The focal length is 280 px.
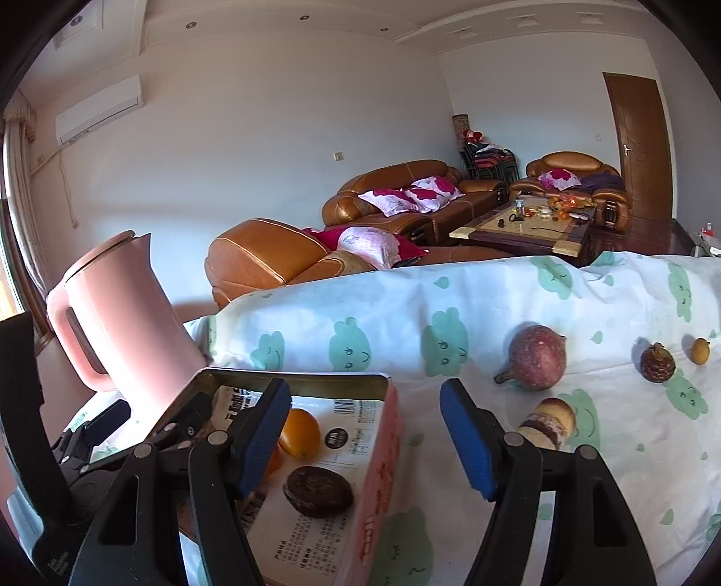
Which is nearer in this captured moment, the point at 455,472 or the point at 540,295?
the point at 455,472

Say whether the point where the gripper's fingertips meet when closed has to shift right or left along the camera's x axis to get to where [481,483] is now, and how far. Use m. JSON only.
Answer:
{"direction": "right", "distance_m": 0.034}

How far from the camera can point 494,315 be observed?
0.729 ft

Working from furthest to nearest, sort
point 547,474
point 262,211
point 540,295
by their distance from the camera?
point 262,211
point 540,295
point 547,474

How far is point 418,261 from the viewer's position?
1419mm

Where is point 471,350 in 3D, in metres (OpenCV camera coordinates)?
(0.093, 0.035, 0.228)

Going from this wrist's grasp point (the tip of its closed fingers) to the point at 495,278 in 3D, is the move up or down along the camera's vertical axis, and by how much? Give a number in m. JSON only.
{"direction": "up", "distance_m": 0.065}

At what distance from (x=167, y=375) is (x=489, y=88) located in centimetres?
478.3

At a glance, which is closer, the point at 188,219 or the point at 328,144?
the point at 188,219

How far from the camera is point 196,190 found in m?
1.758

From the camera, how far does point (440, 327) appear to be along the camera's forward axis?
0.783 feet

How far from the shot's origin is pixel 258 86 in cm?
178.2

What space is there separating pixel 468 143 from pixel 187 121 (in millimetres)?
3524

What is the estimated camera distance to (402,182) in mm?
2673

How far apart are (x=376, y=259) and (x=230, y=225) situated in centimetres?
149.2

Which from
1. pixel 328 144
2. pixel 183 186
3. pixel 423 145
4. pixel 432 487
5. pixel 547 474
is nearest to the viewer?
pixel 547 474

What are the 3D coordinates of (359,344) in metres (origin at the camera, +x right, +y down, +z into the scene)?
(-0.005, 0.032, 0.261)

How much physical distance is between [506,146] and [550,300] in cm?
437.5

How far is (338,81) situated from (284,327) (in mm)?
3184

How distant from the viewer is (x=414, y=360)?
23.6 centimetres

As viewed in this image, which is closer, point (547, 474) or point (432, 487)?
point (547, 474)

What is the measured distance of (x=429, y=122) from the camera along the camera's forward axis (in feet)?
10.464

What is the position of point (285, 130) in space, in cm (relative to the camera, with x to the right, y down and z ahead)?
(-72.9, -166.7, 209.1)

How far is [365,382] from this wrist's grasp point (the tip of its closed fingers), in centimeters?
6.8

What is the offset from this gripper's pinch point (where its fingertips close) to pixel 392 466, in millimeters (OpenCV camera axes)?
(17, 62, 26)

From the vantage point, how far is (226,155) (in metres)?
1.834

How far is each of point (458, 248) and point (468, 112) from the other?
354.3 cm
